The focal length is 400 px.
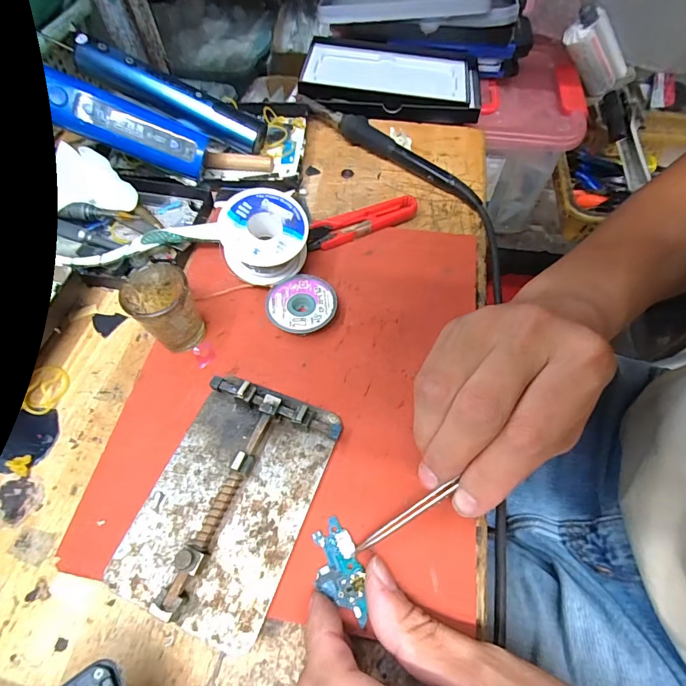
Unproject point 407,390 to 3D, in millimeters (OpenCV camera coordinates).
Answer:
(39, 29, 237)

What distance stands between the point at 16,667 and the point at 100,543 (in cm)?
5.6

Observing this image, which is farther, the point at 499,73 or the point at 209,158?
the point at 499,73

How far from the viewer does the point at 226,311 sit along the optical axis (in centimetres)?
26.7

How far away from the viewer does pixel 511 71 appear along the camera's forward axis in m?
0.44

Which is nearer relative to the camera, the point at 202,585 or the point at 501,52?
the point at 202,585

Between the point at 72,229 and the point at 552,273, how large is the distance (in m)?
0.34

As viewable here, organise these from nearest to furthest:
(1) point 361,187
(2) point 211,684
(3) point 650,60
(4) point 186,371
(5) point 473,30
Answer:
1. (2) point 211,684
2. (4) point 186,371
3. (1) point 361,187
4. (5) point 473,30
5. (3) point 650,60

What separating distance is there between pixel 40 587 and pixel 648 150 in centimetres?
77.7

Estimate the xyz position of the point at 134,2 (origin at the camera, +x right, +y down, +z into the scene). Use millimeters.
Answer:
(-161, -262, 306)

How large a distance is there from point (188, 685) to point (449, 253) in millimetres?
287

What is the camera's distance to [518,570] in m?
0.33

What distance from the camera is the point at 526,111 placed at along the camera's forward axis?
1.447ft

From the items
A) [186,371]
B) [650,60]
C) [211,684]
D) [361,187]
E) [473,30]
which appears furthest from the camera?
[650,60]

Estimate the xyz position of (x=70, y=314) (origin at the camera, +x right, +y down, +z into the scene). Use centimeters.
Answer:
(-18.6, -1.9, 27.1)

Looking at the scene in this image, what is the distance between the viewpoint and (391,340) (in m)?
0.26

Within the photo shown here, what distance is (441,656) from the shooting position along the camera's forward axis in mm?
156

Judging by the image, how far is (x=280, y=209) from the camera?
25.1 centimetres

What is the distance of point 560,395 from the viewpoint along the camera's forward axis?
16.4 centimetres

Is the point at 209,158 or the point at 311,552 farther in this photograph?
the point at 209,158

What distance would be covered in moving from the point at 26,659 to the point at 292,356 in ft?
0.62

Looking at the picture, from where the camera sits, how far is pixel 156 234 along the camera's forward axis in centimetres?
27.3

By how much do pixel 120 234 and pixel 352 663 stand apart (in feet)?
1.02
